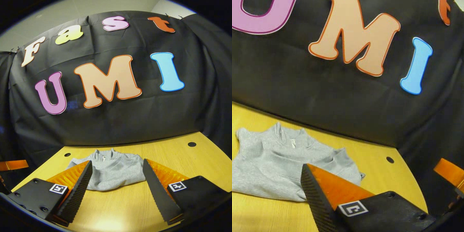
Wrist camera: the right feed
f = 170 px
Tell me the distance from the camera to the garment near x=275, y=161. Round it. 41cm.
Please estimate how far the garment near x=275, y=161 lies from pixel x=300, y=127. Round it. 25cm.
What's the z-distance of pixel x=317, y=195 from the camera? Round it. 11cm.
Which lies at a shorter distance from the camera: pixel x=315, y=197 or pixel x=291, y=44? Pixel x=315, y=197.
How much distance separates the camera from pixel x=252, y=161? Round it. 36cm.
Check which of pixel x=240, y=143 and pixel x=330, y=202 is farther from the camera. Pixel x=240, y=143.
Let me check the distance from pixel x=315, y=197 to pixel x=330, y=202. Round it. 2cm.
What distance is there between pixel x=252, y=161 and pixel x=240, y=143? Round it. 7cm.
